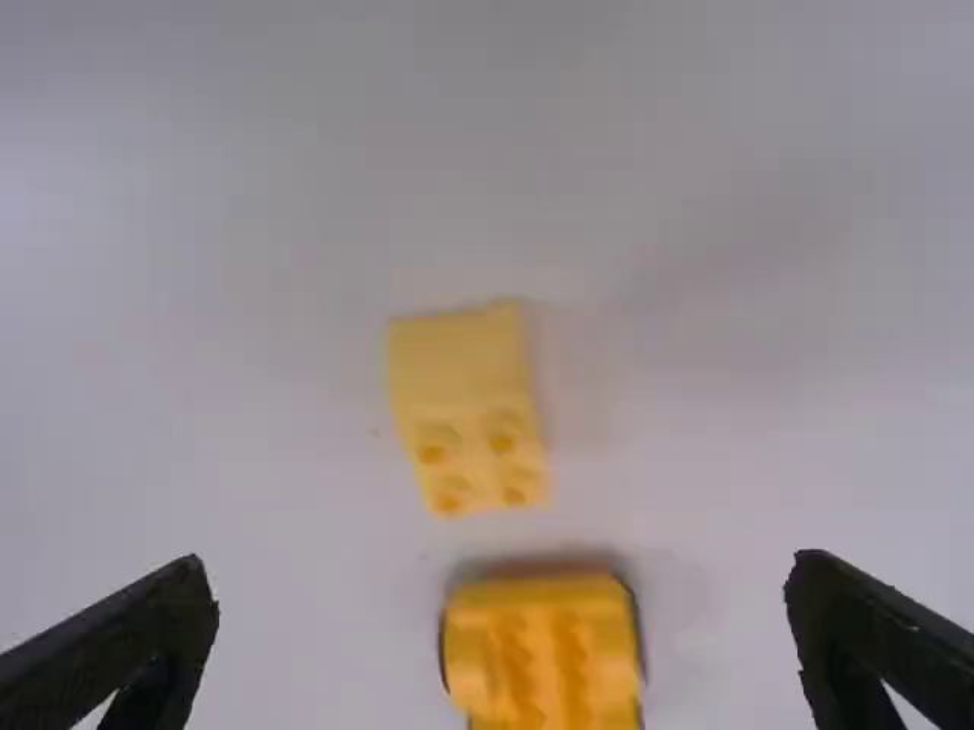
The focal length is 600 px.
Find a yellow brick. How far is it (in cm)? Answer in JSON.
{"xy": [464, 403], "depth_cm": 13.7}
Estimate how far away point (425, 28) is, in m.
0.115
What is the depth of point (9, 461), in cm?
17.3
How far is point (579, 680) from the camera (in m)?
0.175
